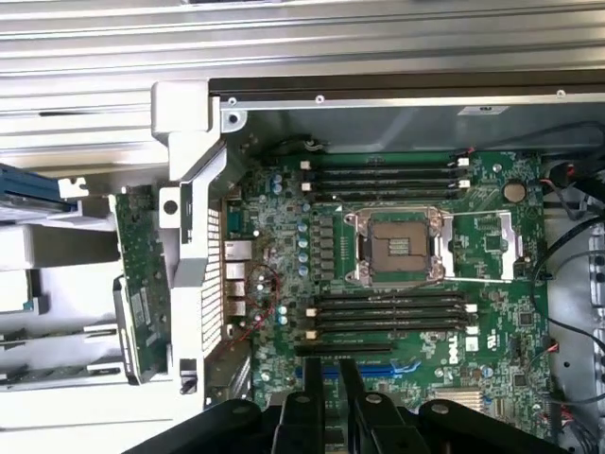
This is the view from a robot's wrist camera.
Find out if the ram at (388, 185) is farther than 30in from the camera nope
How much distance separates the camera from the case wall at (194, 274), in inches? 8.3in
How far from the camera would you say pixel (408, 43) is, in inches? 14.8in
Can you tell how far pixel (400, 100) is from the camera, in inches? 8.2in
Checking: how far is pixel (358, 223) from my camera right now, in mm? 353mm
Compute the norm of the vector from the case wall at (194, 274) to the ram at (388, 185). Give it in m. 0.215m
